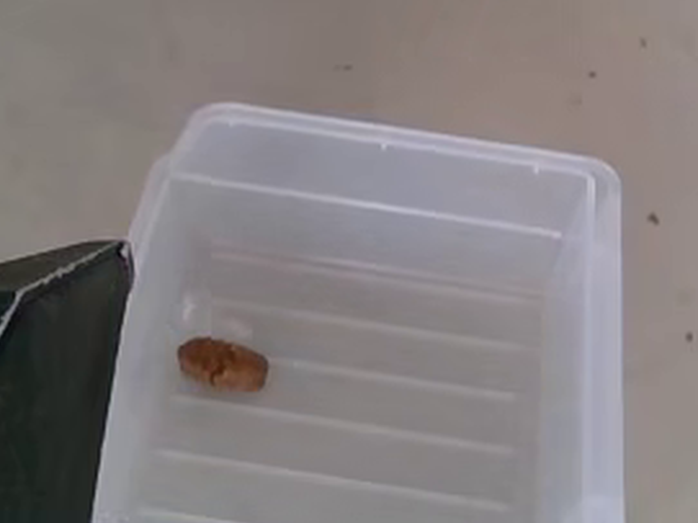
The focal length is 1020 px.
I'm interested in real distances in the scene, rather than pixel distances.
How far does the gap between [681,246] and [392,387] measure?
8.6cm

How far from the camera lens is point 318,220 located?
263 mm

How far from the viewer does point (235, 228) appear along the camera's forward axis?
263 mm

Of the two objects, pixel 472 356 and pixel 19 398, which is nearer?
pixel 19 398

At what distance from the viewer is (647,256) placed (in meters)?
0.263

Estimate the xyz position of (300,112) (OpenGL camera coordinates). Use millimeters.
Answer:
(-14, 42, -285)

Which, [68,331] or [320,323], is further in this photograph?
[320,323]

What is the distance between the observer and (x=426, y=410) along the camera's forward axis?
9.47 inches

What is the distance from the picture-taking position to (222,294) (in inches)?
10.01

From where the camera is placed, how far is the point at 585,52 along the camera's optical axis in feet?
0.999

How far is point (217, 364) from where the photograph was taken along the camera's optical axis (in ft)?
0.782

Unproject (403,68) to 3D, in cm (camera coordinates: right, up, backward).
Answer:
(1.6, 5.7, -29.5)

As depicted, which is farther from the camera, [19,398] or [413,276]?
[413,276]

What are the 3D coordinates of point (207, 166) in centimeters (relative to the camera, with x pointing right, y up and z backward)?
(-3.7, 2.5, -26.4)

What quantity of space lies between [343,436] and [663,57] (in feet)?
0.515

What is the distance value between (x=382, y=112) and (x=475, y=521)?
11.7 cm

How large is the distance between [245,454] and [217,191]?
71 mm

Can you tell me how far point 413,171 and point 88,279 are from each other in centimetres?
17.7

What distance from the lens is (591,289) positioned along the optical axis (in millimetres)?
257

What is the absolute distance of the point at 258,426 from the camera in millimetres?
237
